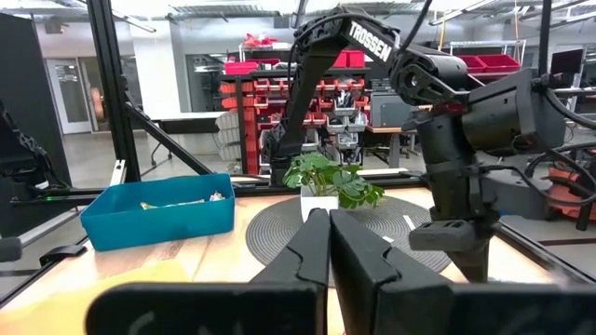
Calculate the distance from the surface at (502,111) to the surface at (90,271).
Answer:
About 0.57 metres
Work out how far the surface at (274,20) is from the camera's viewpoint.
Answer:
About 4.54 metres
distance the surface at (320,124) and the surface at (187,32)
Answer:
About 3.25 metres
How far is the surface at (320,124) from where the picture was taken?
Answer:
About 2.36 metres
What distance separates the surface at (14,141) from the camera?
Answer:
About 0.64 metres
